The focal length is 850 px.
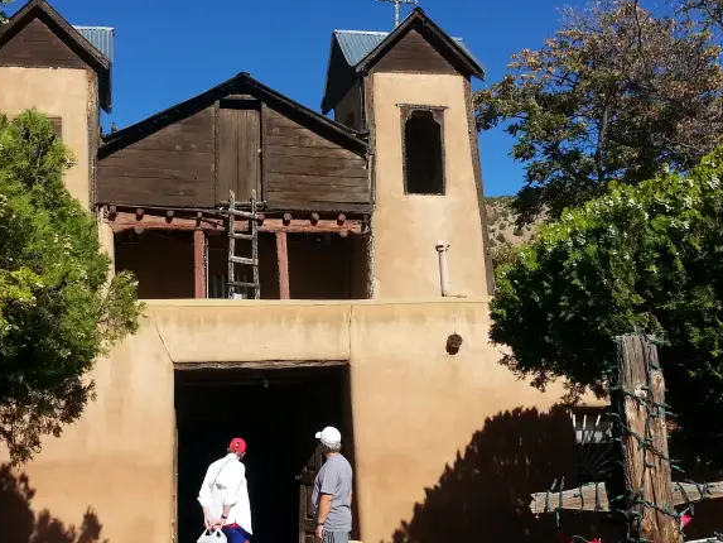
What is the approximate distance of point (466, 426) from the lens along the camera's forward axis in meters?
9.66

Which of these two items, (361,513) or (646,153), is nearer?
(361,513)

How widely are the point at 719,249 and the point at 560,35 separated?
16.0 metres

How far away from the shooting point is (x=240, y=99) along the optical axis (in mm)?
15347

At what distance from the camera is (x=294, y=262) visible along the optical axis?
16852 mm

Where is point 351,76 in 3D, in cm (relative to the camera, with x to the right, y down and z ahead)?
(-21, -394, 1712)

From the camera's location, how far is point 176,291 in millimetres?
15925

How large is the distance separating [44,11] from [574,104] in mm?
12133

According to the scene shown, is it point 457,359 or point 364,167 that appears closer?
point 457,359

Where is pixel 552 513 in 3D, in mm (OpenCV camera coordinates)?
(2064, 2632, 9462)

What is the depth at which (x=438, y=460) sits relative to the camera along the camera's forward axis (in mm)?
9515

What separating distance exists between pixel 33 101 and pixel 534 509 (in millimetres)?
11004

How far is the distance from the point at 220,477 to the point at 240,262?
620 centimetres

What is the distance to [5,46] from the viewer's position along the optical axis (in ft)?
47.6

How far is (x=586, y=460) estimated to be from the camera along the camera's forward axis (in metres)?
9.73

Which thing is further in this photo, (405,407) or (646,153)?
(646,153)

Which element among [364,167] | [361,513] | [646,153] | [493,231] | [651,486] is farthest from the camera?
[493,231]

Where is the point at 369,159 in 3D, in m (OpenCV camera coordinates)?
(0.13, -2.09, 15.92)

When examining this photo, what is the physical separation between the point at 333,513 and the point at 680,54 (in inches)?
613

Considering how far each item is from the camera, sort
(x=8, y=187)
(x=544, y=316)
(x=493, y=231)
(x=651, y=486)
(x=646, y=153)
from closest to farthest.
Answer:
(x=651, y=486) → (x=8, y=187) → (x=544, y=316) → (x=646, y=153) → (x=493, y=231)

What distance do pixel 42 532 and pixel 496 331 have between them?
16.3 ft

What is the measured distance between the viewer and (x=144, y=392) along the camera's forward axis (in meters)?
8.87

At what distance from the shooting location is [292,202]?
49.8ft
